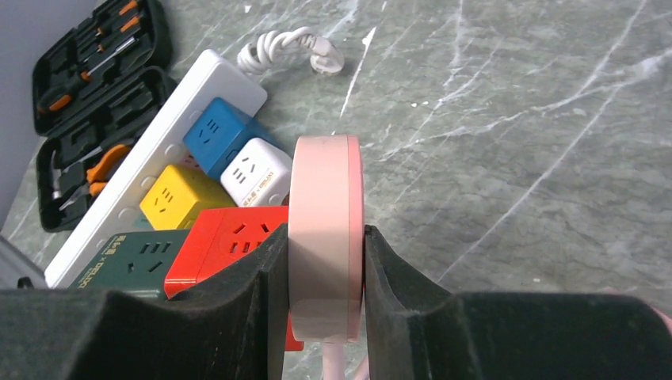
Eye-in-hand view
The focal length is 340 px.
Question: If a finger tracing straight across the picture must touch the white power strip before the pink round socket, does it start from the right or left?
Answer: Left.

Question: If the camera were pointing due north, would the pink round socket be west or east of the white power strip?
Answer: East.

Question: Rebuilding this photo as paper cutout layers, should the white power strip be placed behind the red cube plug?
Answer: Yes.

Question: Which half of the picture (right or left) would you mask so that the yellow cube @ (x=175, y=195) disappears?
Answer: Left.

